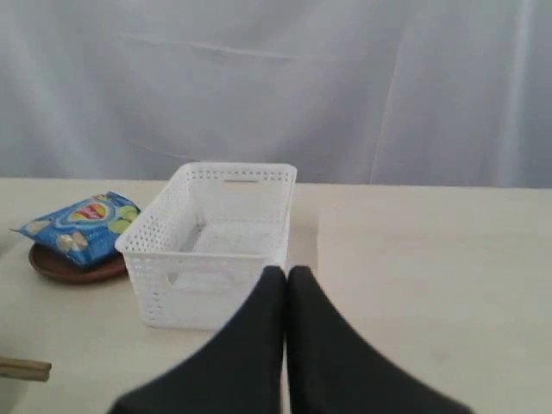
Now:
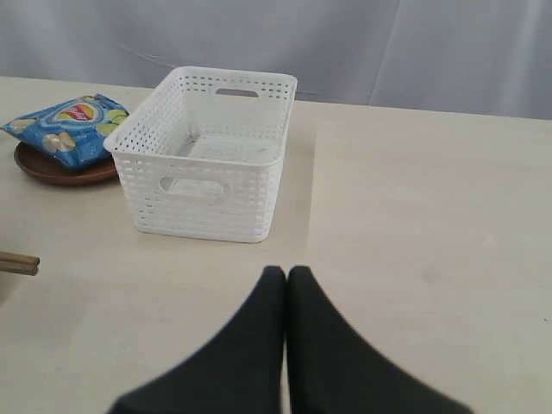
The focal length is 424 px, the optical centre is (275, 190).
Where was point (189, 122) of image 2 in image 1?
[196, 212]
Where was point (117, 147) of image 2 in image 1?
[128, 246]
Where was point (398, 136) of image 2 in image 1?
[398, 214]
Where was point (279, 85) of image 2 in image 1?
[280, 174]
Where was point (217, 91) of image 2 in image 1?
[222, 183]
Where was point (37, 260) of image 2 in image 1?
[49, 365]
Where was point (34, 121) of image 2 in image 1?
[49, 222]
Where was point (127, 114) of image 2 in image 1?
[137, 210]
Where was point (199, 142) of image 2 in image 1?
[206, 231]
